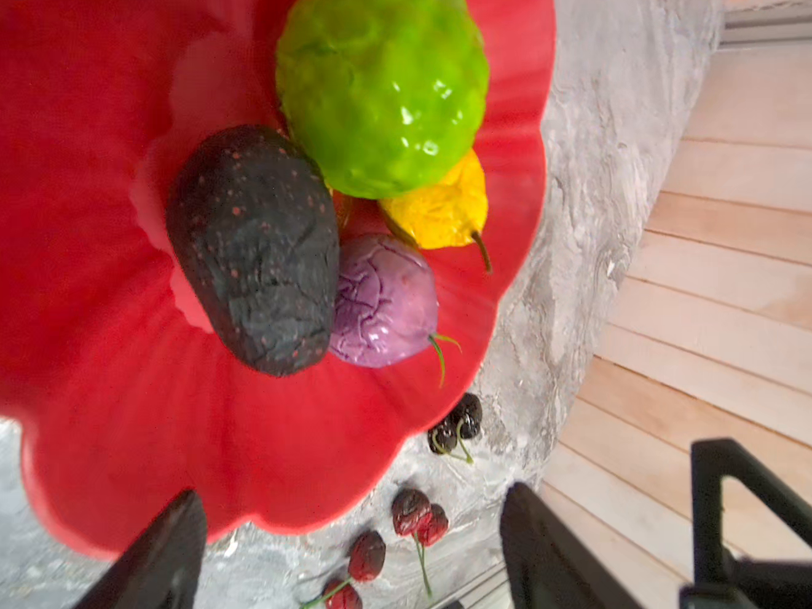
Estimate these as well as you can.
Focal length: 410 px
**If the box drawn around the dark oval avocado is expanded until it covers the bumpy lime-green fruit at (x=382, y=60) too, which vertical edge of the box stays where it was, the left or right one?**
left

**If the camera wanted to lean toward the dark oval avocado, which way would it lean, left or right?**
left

